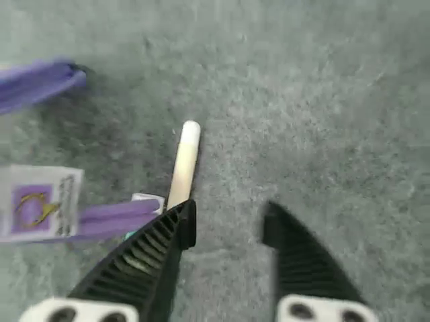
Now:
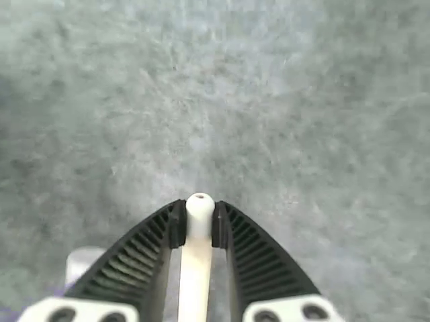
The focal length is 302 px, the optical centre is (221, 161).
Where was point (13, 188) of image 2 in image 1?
[98, 151]
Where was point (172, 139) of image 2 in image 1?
[217, 111]
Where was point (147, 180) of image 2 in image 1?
[197, 142]
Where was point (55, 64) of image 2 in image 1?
[139, 64]
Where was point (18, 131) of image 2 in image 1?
[107, 110]
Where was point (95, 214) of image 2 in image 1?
[157, 168]
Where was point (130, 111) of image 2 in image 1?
[188, 93]
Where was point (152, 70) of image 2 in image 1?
[206, 65]
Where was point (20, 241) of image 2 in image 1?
[97, 191]
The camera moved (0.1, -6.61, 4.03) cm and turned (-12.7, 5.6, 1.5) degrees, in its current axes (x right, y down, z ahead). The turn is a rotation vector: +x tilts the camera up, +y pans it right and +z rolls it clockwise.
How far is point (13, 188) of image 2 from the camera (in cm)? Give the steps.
Match in image 1: (98, 151)
Lens distortion: small
Without the rotation = (98, 151) rotated by (12.7, -5.6, -1.5) degrees = (56, 84)
Shift in y = 84 − 188 = -104 px
Pixels from centre = 84 − 161 = -77 px
Depth = (focal length × move down − pixels from centre × move ahead) ÷ shift = (302 × (-6.61) − (-77) × 4.03) ÷ (-104) = (-1996.22 − (-310.31)) ÷ (-104) = -1685.91 ÷ (-104) = 16.2 cm
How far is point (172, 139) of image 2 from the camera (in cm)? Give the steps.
Match in image 1: (217, 111)
Lens distortion: small
Without the rotation = (217, 111) rotated by (12.7, -5.6, -1.5) degrees = (184, 38)
Shift in y = 38 − 139 = -101 px
Pixels from centre = 38 − 161 = -123 px
Depth = (focal length × move down − pixels from centre × move ahead) ÷ shift = (302 × (-6.61) − (-123) × 4.03) ÷ (-101) = (-1996.22 − (-495.69)) ÷ (-101) = -1500.53 ÷ (-101) = 14.9 cm
